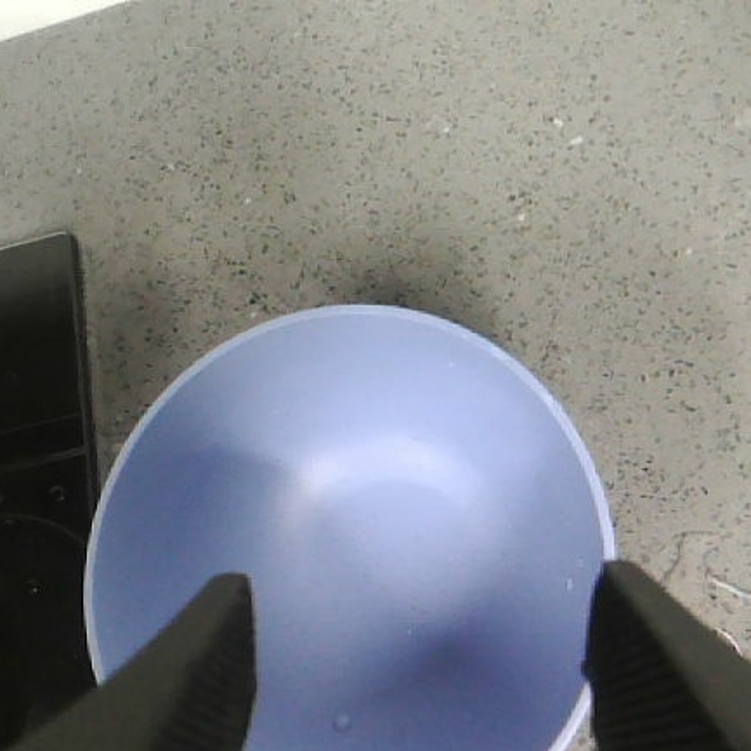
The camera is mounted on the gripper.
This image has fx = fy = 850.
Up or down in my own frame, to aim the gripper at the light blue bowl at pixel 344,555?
The gripper should go down.
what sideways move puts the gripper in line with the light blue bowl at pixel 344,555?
About 28 millimetres left.
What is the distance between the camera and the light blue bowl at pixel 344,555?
Its depth is about 304 millimetres.
